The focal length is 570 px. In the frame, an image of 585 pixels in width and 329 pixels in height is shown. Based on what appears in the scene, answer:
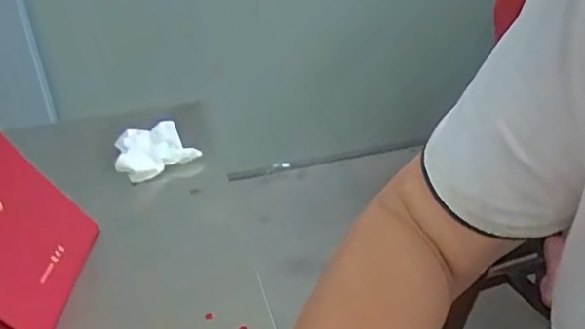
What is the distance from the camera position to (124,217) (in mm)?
518

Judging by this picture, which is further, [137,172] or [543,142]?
[137,172]

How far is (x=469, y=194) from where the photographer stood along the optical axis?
29.9 cm

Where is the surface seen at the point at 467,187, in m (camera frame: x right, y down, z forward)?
(0.093, 0.012, 0.299)

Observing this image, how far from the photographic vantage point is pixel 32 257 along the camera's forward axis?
0.494m

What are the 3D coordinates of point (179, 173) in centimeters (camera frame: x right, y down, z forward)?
(-11.4, 0.9, 57.4)

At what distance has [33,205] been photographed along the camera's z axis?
45.5 centimetres

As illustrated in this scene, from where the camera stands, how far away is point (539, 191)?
11.07 inches

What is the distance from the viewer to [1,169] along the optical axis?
0.418 metres

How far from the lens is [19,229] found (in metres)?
0.466

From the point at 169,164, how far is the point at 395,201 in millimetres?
309

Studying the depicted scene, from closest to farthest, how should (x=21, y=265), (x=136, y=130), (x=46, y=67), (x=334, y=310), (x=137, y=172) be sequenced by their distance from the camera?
(x=334, y=310), (x=21, y=265), (x=137, y=172), (x=136, y=130), (x=46, y=67)

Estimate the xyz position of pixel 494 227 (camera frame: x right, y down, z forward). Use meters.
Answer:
(0.108, 0.033, 0.301)

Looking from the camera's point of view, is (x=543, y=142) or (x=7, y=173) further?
(x=7, y=173)

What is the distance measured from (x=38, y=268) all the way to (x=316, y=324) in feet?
1.083

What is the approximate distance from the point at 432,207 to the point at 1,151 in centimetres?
31.1

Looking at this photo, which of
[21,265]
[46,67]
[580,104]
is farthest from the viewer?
[46,67]

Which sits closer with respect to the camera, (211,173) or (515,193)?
(515,193)

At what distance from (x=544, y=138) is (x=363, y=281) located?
11.2 centimetres

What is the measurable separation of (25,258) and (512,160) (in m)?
0.408

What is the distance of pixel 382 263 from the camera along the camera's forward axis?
298 millimetres

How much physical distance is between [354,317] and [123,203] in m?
0.316

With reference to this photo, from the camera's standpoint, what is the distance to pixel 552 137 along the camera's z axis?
0.869ft
